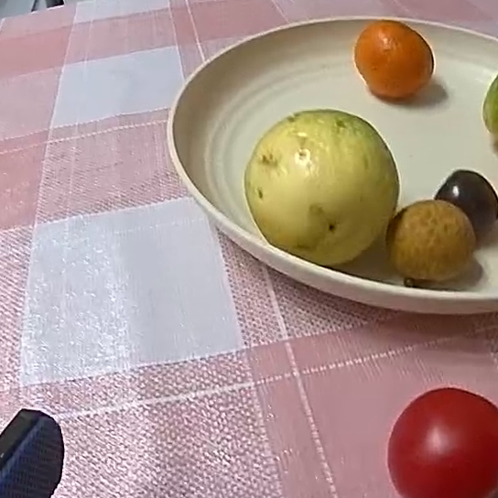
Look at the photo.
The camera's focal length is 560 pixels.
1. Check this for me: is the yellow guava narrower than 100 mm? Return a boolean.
True
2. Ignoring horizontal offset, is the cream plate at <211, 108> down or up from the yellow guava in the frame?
Up.
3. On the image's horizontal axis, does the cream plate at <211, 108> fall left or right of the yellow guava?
Left.
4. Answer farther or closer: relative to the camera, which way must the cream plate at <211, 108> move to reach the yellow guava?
Closer.
